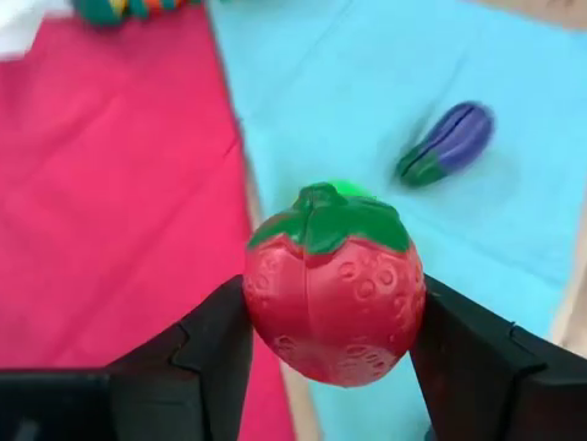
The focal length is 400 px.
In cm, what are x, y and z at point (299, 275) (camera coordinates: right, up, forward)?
(0.1, -1.1, 7.8)

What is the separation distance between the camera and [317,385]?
0.646 feet

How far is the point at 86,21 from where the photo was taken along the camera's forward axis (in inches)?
12.98

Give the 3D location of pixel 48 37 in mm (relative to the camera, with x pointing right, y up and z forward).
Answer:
(-203, 151, 320)

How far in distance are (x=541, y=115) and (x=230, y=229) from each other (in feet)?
0.78

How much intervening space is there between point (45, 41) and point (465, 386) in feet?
1.26

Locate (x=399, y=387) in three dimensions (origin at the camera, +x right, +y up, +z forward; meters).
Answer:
(0.053, -0.084, 0.200)

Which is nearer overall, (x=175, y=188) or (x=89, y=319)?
(x=89, y=319)

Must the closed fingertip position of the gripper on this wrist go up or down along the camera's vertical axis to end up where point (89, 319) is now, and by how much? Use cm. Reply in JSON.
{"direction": "down", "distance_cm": 3.2}

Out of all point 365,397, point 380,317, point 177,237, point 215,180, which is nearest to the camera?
point 380,317

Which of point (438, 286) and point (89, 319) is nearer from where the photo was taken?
point (438, 286)

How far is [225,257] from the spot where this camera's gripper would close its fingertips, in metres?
0.13

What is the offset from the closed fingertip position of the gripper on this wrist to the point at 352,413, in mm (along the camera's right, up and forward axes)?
(22, -74, 83)

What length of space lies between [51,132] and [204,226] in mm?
138

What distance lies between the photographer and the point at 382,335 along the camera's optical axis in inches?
3.08

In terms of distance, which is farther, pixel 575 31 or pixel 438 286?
pixel 575 31

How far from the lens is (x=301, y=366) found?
0.09m

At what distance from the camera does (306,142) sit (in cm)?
27.3

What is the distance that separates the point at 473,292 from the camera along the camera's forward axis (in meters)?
0.23

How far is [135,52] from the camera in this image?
31.5cm

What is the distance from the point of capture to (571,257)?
23.8 cm

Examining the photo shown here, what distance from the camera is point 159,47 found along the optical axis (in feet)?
1.04

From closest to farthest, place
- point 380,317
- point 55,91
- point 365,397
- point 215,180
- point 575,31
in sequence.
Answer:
point 380,317 < point 365,397 < point 215,180 < point 55,91 < point 575,31

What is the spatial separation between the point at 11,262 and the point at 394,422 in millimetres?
227

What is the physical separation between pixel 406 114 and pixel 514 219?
4.03 inches

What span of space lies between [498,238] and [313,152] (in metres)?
0.13

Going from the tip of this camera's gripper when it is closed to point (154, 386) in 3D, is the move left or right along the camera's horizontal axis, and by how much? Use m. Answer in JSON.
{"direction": "left", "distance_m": 0.022}
